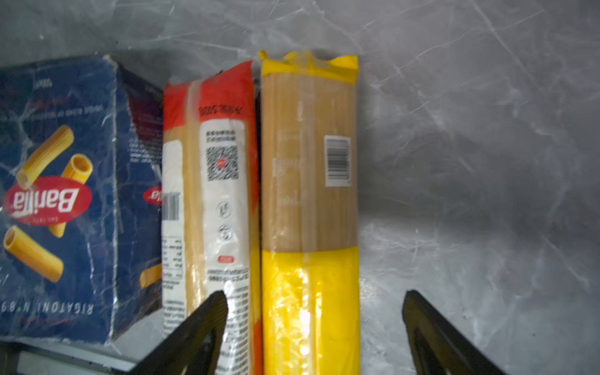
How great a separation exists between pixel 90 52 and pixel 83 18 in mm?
38

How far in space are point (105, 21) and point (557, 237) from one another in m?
0.51

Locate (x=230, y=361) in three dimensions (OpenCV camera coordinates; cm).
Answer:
(-5.4, 11.5, 14.5)

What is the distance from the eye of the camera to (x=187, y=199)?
0.512 ft

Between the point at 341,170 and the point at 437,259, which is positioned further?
the point at 437,259

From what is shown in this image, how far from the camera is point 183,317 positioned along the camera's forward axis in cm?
15.6

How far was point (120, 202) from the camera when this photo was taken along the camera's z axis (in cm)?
15.4

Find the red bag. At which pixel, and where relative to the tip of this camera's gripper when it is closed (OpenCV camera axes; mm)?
(211,194), offset (-70, -43, 56)

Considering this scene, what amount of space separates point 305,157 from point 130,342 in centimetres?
27.0

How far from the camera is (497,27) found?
8.00 inches

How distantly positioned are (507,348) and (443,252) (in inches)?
4.02

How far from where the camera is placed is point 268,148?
0.537 ft

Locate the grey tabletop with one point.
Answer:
[471,145]

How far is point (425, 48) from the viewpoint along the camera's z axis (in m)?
0.21

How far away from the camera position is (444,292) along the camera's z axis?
204mm

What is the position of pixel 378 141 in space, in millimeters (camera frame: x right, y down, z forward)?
(70, -39, 211)

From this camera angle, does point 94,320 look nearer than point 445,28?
Yes

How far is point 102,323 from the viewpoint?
14.9cm
